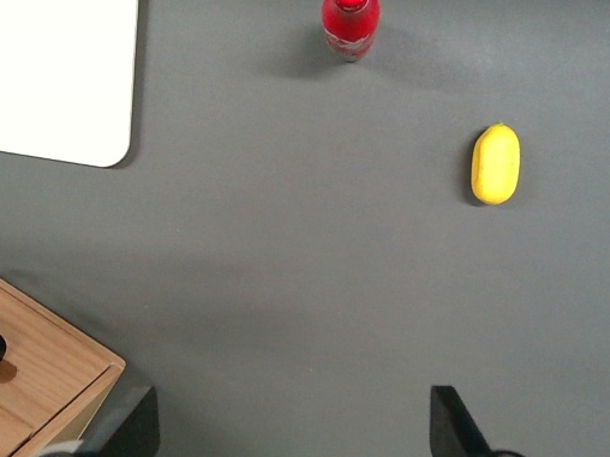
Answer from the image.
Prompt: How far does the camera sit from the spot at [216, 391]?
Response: 0.609 m

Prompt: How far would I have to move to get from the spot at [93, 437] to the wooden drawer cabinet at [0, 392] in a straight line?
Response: 0.445 m

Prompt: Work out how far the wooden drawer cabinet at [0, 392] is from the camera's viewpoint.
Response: 0.458 m

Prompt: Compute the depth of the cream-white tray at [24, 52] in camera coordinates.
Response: 0.543 m

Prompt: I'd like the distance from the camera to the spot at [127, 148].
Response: 0.556 m

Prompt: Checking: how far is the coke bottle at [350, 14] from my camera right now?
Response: 0.367 m

